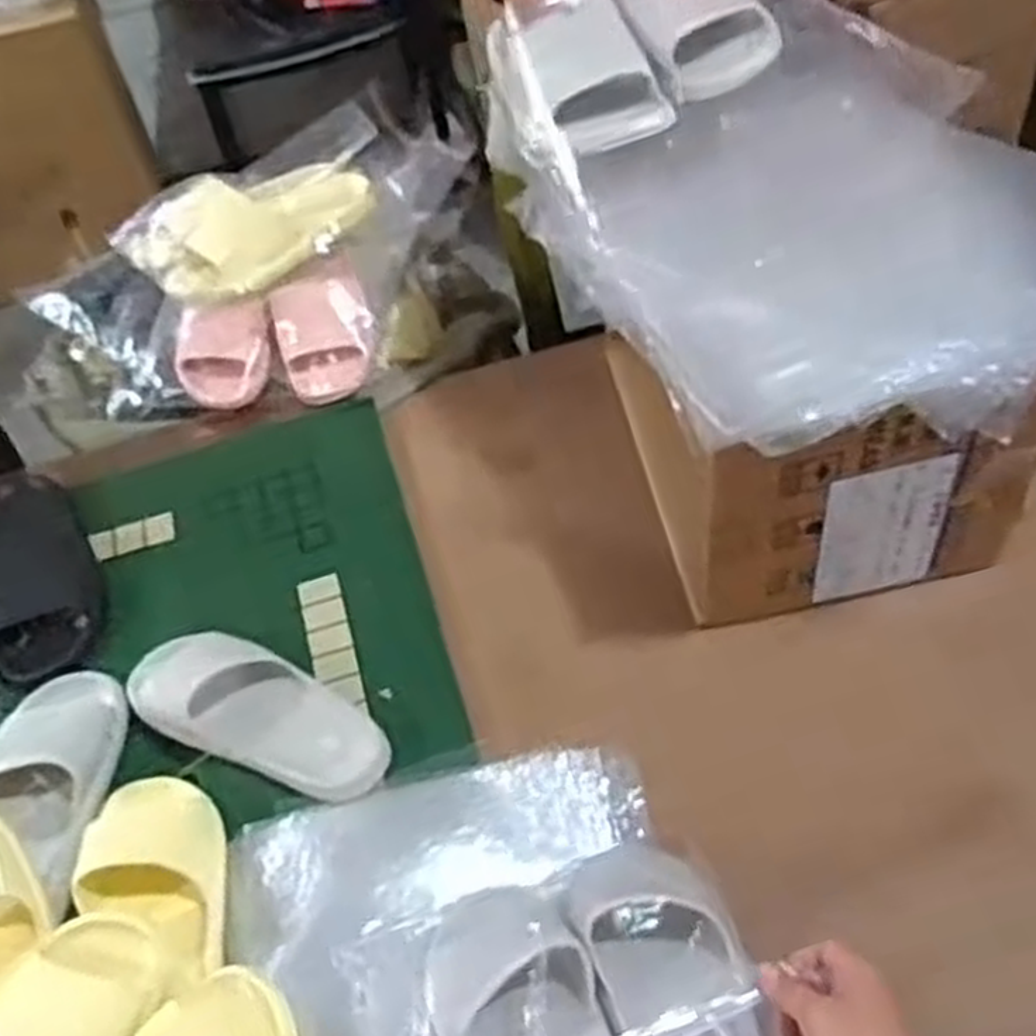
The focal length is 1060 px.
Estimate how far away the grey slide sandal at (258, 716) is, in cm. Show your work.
Edge pixels: (138, 663), (389, 768)
True size ≈ 22.9 cm
Size in pixels = √((389 − 138)² + (768 − 663)²) = 272 px
Depth = focal length × true size / size in pixels = 1060 × 22.9 / 272 = 89.2 cm
